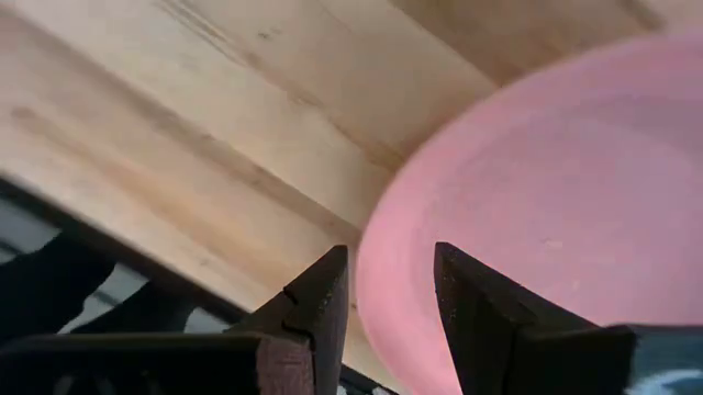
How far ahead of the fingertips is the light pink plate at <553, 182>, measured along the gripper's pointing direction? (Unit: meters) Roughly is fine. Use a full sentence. Along the tool axis, the light pink plate at <553, 182> sits beyond the tool tip by 0.04 m.
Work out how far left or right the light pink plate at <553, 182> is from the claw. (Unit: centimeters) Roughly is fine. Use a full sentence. Relative to the jaws, the side-to-side position of the light pink plate at <553, 182> is 7 cm right.
